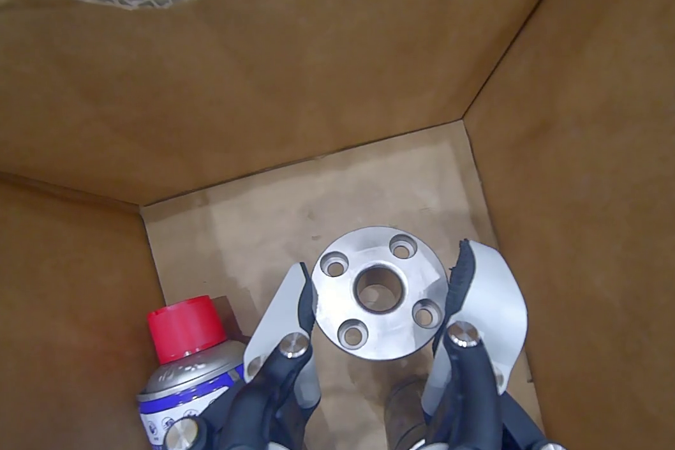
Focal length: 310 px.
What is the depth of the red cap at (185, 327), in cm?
15.5
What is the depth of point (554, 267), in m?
0.137
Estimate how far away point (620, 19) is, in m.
0.073
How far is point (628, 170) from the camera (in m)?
0.086
